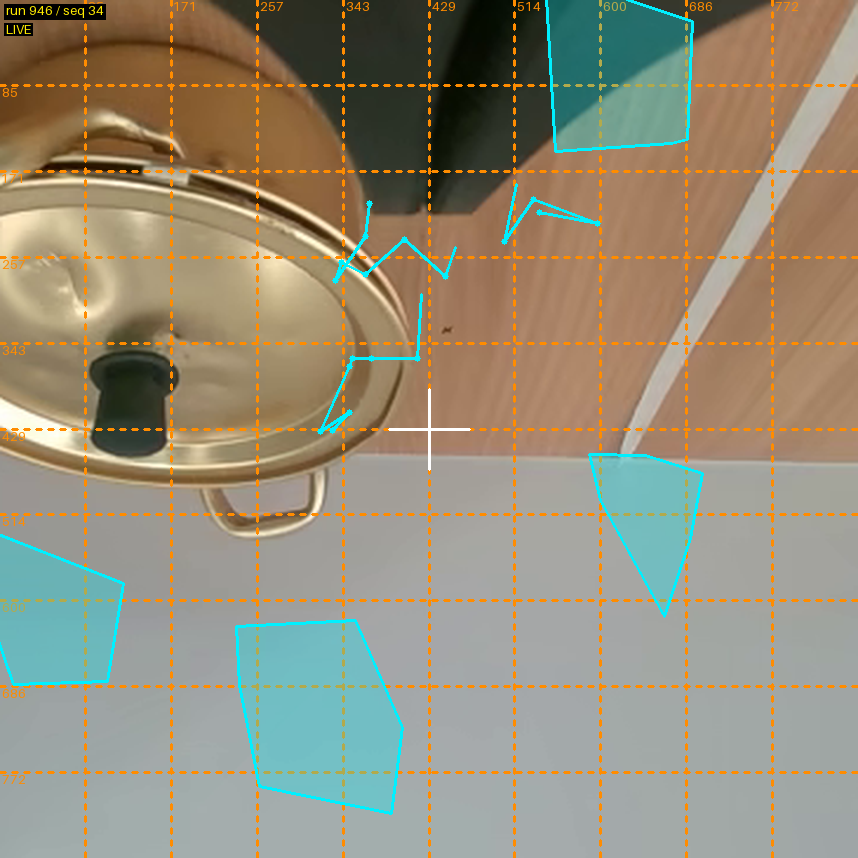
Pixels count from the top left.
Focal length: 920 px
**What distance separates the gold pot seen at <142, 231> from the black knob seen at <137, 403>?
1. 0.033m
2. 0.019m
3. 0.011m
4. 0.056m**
4.

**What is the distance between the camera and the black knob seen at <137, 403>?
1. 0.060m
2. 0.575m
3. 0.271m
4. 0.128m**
3.

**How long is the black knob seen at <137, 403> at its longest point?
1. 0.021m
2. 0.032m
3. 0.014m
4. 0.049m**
2.

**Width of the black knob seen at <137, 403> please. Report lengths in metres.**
0.020m

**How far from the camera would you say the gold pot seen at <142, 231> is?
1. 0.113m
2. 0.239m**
2.

